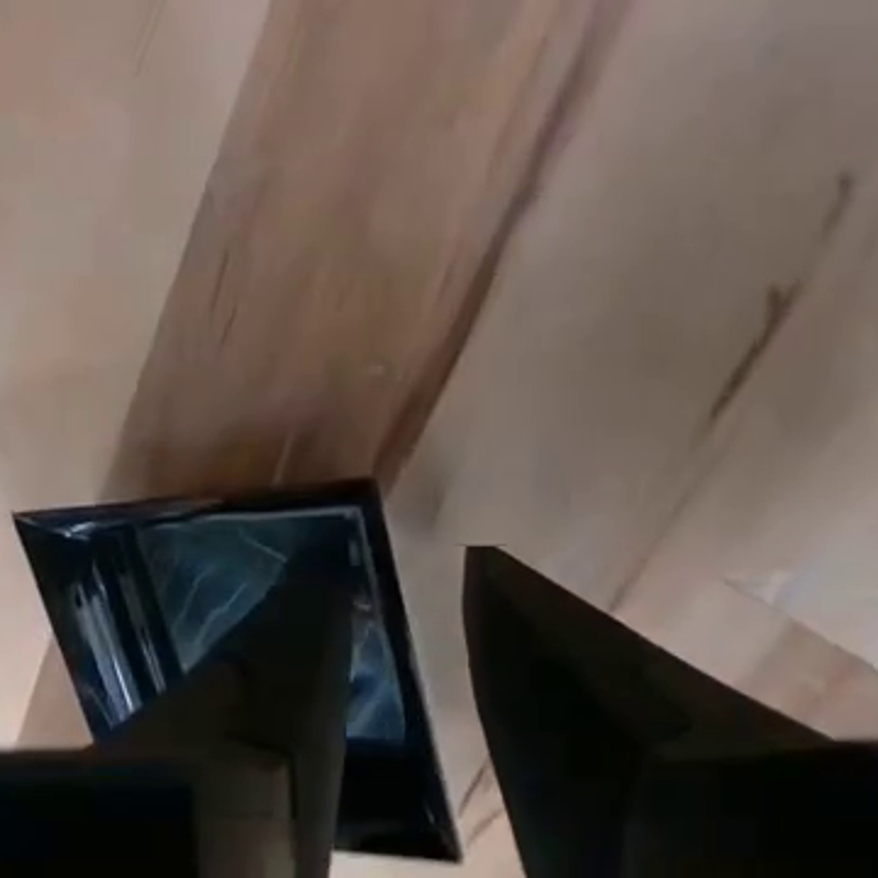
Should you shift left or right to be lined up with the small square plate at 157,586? Left.
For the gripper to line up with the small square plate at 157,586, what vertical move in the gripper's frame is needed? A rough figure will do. Down by 3 mm.
